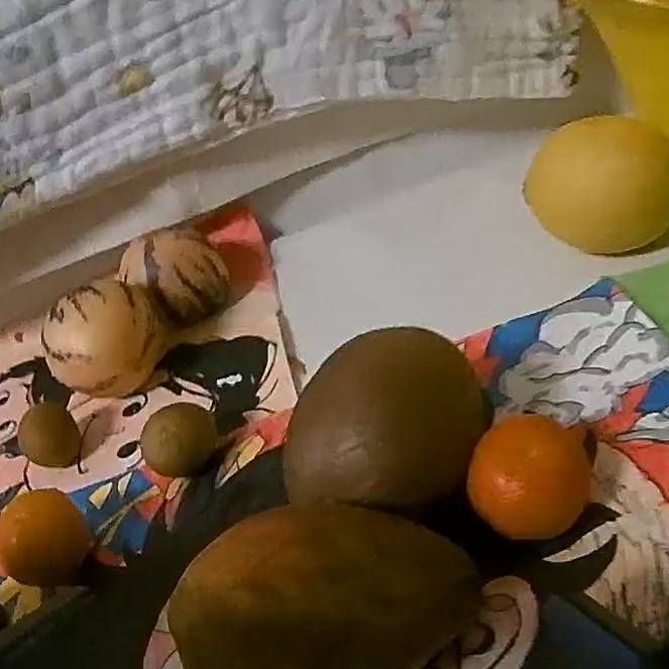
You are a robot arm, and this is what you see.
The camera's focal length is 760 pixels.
which is tinier in reality, the yellowish fruit at [603, 183] or the small orange citrus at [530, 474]? Answer in JSON.
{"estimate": "small orange citrus"}
Measured from the camera's view, what's the offset of the yellowish fruit at [603, 183] from the kiwi at [177, 437] in left/right, up/down and forward/back? (in cm) Roughly is fine. Use signs: + is right and down and forward. Answer in JSON.
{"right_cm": 16, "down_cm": -9, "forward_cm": 0}
Getting the kiwi to the small orange citrus means moving it which way on screen, right or left? Answer in JSON.
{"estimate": "right"}
To get to the small orange citrus, does the yellowish fruit at [603, 183] need to travel up or down in the frame? Answer in JSON.
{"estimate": "down"}
Is the kiwi too wide to be grasped by fingers that can open only to 4 centimetres? Answer in JSON.
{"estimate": false}
